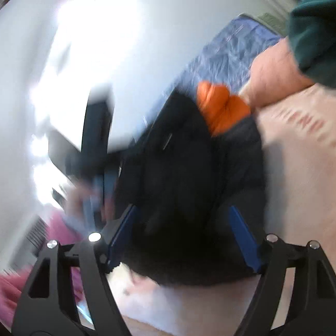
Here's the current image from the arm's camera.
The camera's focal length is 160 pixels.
The depth of point (118, 119) is 67.4 inches.
The distance separating point (280, 182) and point (223, 97) is roughly 14.8 inches.
The scene depth at point (279, 103) is 12.6 inches.
The z-distance from the camera to point (167, 52) is 46.2 inches.
From the lens, point (73, 98) is about 67.6 inches away.
The segment joining point (68, 162) and point (118, 119) has a length of 65.9 inches.
